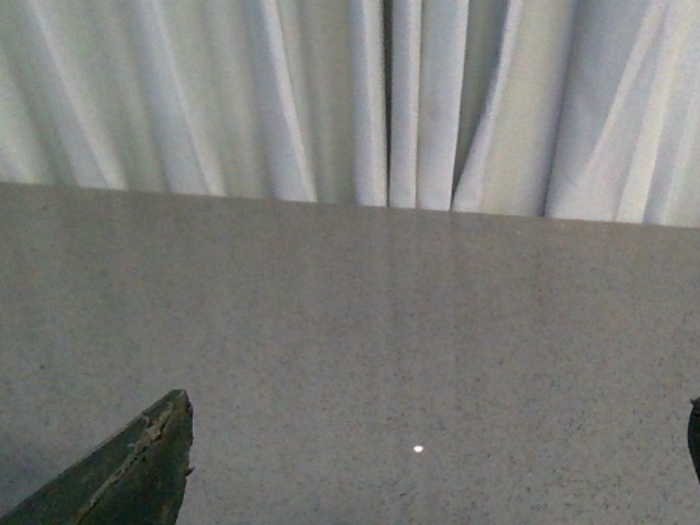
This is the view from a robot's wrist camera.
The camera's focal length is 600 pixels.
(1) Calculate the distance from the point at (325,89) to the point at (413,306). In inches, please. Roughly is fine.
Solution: roughly 11 inches
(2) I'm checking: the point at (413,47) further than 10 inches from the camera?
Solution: yes
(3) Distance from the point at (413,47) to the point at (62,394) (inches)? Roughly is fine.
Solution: roughly 16 inches
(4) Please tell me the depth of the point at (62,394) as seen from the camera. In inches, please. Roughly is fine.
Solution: Close to 18 inches.
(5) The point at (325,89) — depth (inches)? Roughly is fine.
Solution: Around 25 inches.
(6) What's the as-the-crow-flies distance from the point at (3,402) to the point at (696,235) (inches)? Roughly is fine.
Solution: Around 25 inches.
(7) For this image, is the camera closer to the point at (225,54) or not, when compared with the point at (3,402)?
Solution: no
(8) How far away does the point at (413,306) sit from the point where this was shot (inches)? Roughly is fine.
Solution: It's 20 inches away.
